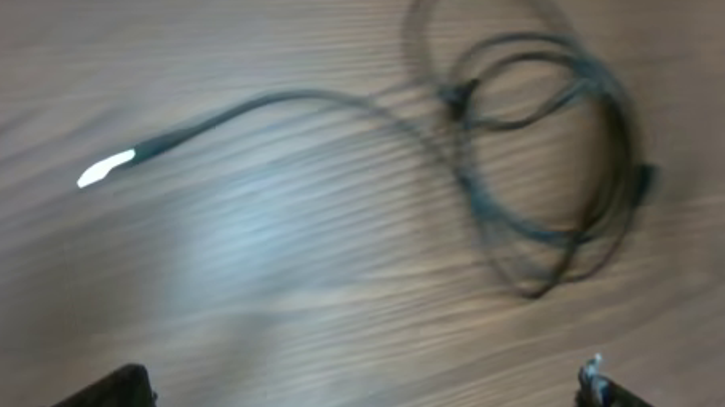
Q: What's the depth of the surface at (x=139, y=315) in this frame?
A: Depth: 10.8 in.
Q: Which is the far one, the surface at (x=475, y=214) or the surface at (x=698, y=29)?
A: The surface at (x=698, y=29), by depth.
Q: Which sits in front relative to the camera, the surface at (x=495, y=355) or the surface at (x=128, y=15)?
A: The surface at (x=128, y=15) is nearer.
